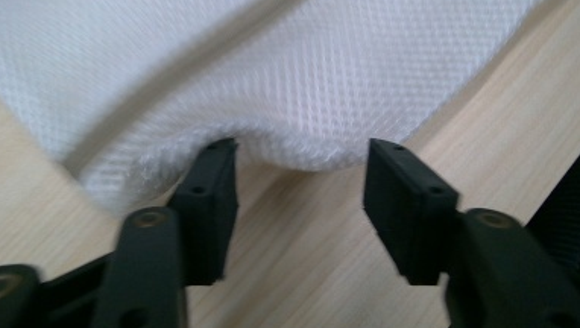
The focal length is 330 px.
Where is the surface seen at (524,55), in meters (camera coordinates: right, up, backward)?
(0.110, 0.051, -0.157)

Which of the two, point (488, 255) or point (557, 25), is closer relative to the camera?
point (488, 255)

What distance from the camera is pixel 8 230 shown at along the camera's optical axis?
0.418ft

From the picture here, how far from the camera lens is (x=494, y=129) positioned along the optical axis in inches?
5.97

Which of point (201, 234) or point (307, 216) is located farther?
point (307, 216)

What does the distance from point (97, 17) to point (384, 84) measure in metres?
0.116

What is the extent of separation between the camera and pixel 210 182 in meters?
0.078

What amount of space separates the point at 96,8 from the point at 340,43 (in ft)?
0.324

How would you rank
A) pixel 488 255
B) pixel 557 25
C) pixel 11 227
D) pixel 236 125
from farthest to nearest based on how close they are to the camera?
pixel 557 25 > pixel 11 227 > pixel 236 125 > pixel 488 255

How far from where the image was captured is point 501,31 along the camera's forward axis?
152mm

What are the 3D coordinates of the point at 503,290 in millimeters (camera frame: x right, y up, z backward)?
(35, -21, -54)

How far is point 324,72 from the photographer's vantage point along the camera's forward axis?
0.131m

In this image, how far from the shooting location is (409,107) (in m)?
0.141

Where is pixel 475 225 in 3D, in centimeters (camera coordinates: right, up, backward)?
(3.9, -1.3, -7.0)

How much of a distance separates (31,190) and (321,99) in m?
0.122

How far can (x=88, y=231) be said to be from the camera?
130mm

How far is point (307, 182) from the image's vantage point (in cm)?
14.0

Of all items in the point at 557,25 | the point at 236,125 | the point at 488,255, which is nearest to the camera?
the point at 488,255

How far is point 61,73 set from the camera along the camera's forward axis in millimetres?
117

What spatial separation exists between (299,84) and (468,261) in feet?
0.279

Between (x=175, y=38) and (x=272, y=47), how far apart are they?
40 mm

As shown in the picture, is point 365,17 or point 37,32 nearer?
point 37,32

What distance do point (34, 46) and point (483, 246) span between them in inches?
6.09
